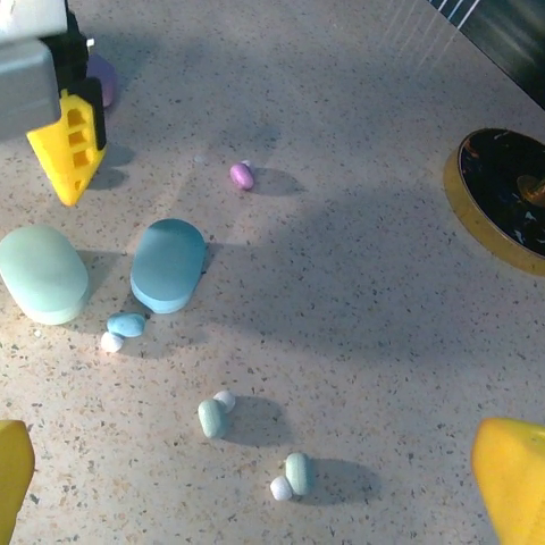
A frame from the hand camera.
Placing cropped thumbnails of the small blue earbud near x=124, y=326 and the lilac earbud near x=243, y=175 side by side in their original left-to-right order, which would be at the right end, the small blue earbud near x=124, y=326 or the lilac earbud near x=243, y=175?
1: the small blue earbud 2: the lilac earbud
2
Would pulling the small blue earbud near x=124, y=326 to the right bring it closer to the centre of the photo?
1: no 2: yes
2
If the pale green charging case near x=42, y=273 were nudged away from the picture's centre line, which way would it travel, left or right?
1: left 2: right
1
